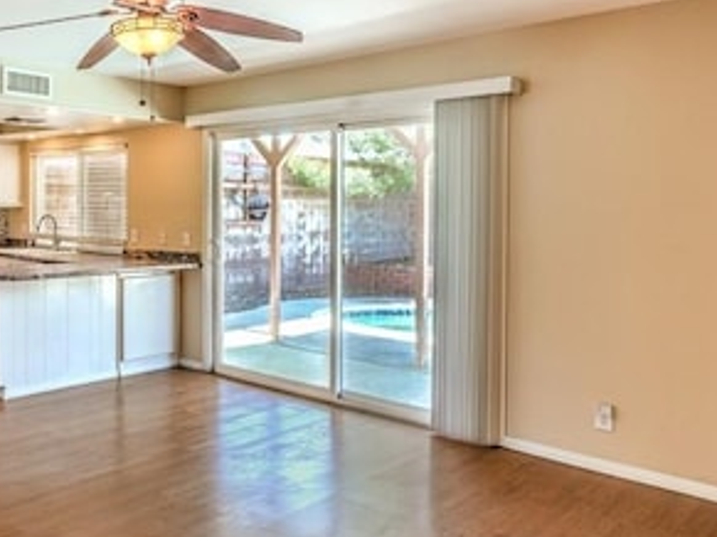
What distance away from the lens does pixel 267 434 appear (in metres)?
4.60

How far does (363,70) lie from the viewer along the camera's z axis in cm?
510

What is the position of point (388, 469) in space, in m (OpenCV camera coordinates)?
(0.12, 1.09, 4.19)

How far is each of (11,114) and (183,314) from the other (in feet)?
7.66

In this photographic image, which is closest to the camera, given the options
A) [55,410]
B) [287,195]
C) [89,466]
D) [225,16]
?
[225,16]

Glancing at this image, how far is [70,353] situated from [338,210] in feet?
7.80

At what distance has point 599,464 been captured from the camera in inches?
175

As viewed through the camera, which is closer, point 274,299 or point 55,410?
point 55,410

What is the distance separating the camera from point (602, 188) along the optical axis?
4.34 metres

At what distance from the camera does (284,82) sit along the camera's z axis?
5.48 m

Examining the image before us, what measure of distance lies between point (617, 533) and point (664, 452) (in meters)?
0.79

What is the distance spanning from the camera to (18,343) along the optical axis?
16.3 ft

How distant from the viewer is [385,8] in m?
3.91

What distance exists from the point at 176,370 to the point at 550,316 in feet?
10.4

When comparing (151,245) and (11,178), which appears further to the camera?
(11,178)

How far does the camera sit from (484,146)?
4592mm

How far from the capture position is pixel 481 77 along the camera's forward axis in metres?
4.61

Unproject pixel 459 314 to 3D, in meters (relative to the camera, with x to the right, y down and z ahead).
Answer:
(0.57, 0.27, 4.75)

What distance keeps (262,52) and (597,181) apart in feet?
7.32

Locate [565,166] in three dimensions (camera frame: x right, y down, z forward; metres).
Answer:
(1.13, -0.61, 4.45)

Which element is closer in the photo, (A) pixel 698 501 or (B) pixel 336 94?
(A) pixel 698 501

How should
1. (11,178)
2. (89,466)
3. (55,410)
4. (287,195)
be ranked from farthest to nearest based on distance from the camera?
(11,178), (287,195), (55,410), (89,466)

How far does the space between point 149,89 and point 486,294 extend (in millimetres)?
3244
